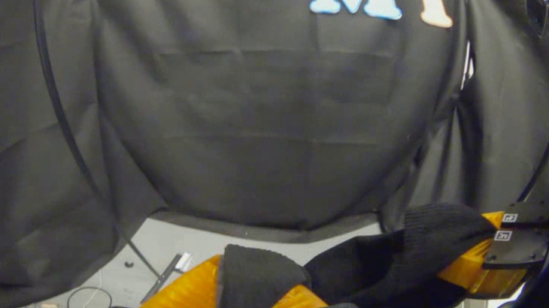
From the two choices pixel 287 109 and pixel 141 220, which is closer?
pixel 287 109

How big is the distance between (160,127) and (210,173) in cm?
30.3

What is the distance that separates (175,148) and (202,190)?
26.2cm

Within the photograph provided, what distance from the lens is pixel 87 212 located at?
77.9 cm

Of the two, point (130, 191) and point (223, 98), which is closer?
point (223, 98)

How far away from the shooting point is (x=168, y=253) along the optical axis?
0.961 metres

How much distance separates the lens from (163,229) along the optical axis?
1.074 m

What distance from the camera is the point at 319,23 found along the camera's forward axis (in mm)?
689

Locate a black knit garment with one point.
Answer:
[374,275]

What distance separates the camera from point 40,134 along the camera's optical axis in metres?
0.549

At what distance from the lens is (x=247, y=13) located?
67.4 cm

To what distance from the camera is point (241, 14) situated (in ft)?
2.218

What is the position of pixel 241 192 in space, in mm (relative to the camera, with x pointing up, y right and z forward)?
(-195, -140, 1042)

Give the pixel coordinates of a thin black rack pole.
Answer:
[52,86]

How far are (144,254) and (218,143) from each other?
0.716 meters

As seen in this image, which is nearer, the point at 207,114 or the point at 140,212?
the point at 207,114

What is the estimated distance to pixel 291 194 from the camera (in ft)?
3.397

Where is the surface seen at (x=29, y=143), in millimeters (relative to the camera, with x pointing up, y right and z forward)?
(19, -838, 506)

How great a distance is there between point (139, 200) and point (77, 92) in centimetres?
67.6
